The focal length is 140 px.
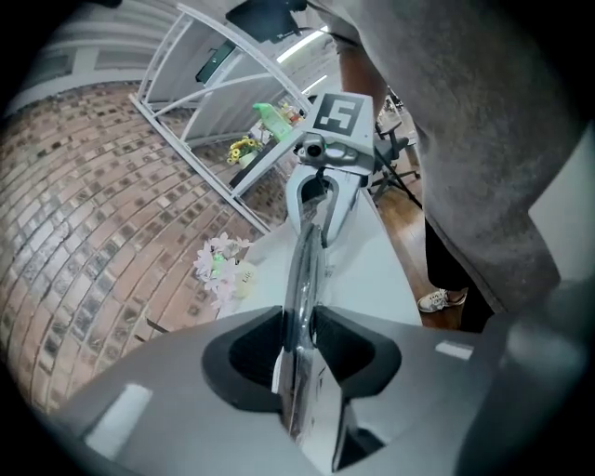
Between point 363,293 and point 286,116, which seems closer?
point 363,293

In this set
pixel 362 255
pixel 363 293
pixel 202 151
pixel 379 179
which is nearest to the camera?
pixel 363 293

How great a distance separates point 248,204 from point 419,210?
139.2cm

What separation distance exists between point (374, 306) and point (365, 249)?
0.365 ft

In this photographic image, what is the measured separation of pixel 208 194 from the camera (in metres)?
0.645

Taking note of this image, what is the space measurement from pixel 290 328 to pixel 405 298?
164 millimetres

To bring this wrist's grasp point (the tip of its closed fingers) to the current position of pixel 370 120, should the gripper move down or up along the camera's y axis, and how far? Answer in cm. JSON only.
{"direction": "up", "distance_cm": 17.9}

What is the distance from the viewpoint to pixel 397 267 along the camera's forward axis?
190mm

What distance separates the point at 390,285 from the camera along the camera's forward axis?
179mm

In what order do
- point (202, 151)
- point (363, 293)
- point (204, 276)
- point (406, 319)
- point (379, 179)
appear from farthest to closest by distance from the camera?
point (379, 179) > point (202, 151) > point (204, 276) > point (363, 293) > point (406, 319)

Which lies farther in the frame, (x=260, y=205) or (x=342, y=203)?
(x=260, y=205)

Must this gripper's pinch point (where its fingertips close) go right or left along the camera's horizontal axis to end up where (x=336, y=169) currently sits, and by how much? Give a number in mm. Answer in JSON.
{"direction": "right", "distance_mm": 43}

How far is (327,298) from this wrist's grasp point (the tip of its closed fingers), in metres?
0.149

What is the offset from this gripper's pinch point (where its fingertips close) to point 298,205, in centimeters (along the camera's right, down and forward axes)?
(-0.4, -9.5, 7.6)

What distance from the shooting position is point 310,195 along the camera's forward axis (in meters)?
0.204

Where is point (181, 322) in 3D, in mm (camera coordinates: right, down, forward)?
(-384, 286, 348)

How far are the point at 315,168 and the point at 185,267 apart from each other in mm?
554

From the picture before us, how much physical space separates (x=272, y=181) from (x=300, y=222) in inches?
47.59

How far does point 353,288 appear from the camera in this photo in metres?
0.218

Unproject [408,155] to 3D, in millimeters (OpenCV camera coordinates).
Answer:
(1352, -982, 1275)

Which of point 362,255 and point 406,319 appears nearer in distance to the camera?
point 406,319

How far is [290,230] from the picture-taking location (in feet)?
1.751

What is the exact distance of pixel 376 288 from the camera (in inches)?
7.55

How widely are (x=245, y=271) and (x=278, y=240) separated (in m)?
0.176

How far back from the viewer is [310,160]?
0.566 feet

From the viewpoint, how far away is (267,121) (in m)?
0.528

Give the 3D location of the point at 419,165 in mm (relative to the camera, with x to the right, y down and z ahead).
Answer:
(1476, -864, 1238)
